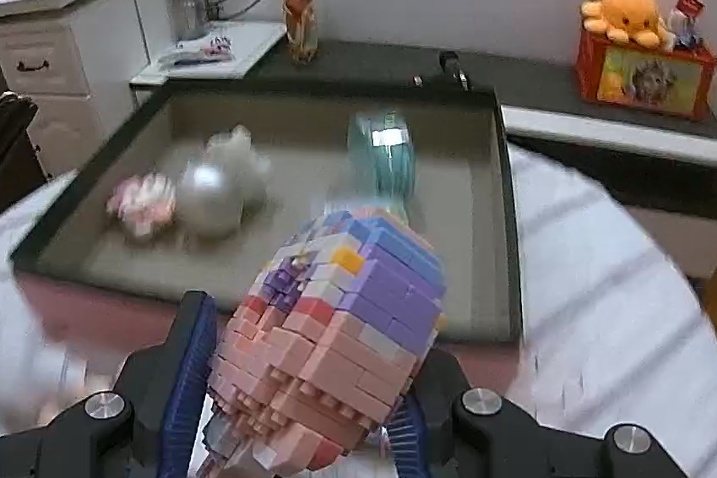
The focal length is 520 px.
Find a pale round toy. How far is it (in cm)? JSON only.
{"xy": [211, 198], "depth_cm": 33.9}
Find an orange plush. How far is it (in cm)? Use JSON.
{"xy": [624, 12], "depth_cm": 91.6}
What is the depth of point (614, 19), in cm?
94.1
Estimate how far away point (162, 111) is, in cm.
44.6
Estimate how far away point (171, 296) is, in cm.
24.6
